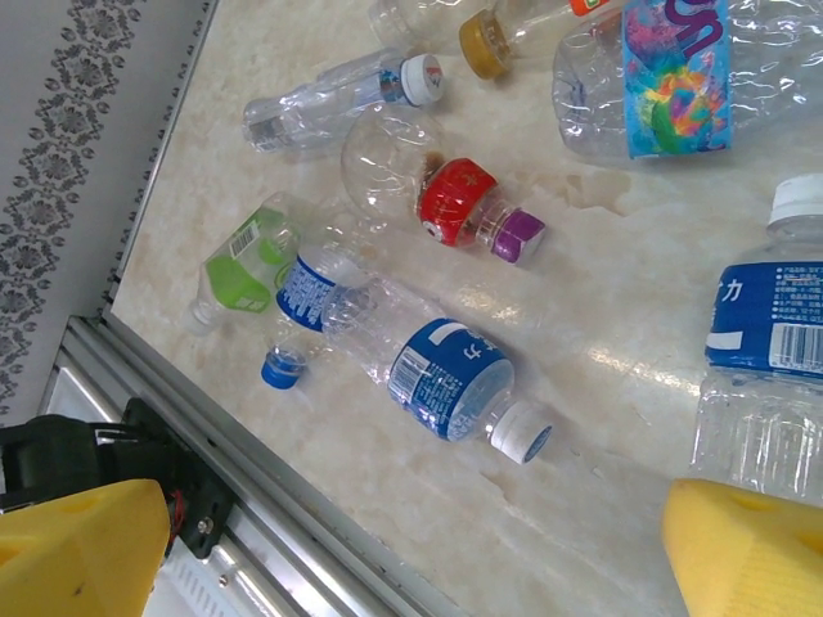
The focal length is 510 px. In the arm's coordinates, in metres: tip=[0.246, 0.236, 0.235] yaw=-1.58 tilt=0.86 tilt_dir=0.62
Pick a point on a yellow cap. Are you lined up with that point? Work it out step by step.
Yellow cap: at (484, 44)
Going straight down, the gripper lands at: (644, 448)
Error right in the picture ≈ -0.063 m
Error up in the picture ≈ 0.254 m
Picture right, in the arm's axes = (cos(yaw), sin(yaw)) = (cos(-1.58), sin(-1.58)) = (-0.009, -1.000)
Picture up, in the arm's axes = (-sin(yaw), cos(yaw)) = (1.000, -0.009)
Move = error right * picture right + error up * picture up = -0.063 * (-0.009, -1.000) + 0.254 * (1.000, -0.009) = (0.255, 0.061) m
Target = tip + move = (0.246, 0.236) + (0.255, 0.061) = (0.501, 0.297) m
Length of the move = sqrt(0.255^2 + 0.061^2) = 0.262 m
Lined up (within 0.02 m)? 0.262 >= 0.02, so no
